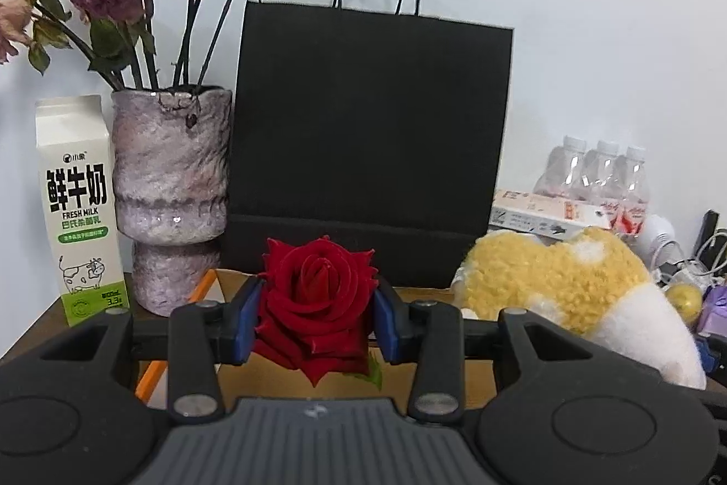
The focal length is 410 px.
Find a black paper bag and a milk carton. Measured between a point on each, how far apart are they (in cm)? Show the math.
Black paper bag: at (369, 148), depth ≈ 36.7 cm
Milk carton: at (80, 208), depth ≈ 33.5 cm
Gap in the image plane ≈ 27.2 cm
Depth gap = 36.7 - 33.5 = 3.2 cm
Distance = sqrt(gap in the image plane^2 + depth gap^2) = sqrt(27.2^2 + 3.2^2) = 27.4 cm
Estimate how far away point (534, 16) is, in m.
0.43
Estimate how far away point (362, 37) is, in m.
0.35
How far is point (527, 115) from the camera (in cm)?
46.8
